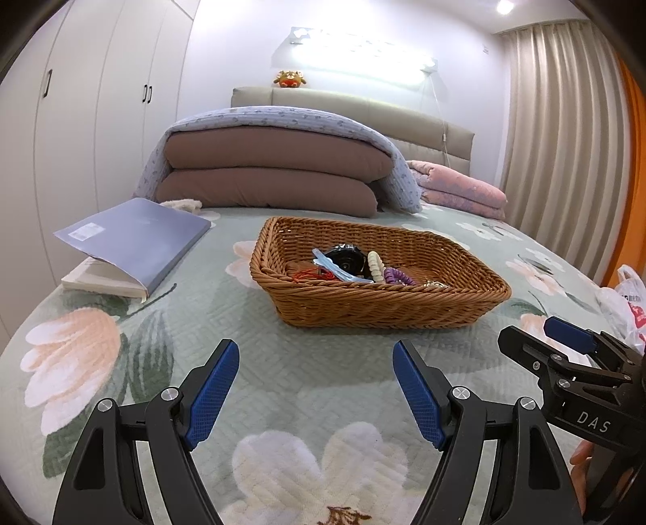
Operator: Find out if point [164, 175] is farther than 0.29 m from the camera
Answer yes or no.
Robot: Yes.
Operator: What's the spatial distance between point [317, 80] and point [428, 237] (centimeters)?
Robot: 177.7
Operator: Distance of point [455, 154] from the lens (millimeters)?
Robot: 1595
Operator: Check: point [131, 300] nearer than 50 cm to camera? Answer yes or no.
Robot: Yes.
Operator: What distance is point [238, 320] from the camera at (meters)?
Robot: 0.238
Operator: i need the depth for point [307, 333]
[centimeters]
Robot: 23.4
